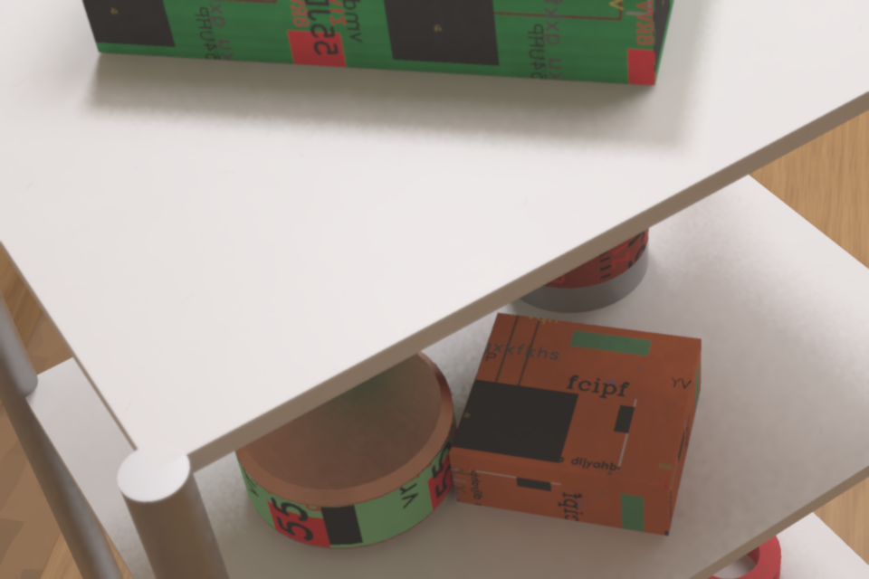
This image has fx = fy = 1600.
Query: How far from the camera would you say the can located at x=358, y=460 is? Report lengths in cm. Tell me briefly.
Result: Somewhere near 58.6 cm.
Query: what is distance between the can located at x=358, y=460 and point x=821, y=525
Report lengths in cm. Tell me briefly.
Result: Best guess: 32.5 cm.
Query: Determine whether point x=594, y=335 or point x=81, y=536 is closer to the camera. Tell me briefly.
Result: Point x=594, y=335 is closer to the camera.
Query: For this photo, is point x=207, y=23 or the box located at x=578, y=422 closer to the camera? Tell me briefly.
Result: Closer: point x=207, y=23
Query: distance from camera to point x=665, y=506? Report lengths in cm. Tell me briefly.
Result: Point x=665, y=506 sits about 57.7 cm away.
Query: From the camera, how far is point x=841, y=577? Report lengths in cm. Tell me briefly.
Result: Close to 79.1 cm.
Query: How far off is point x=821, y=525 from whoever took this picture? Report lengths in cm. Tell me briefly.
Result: Estimated at 81.4 cm.
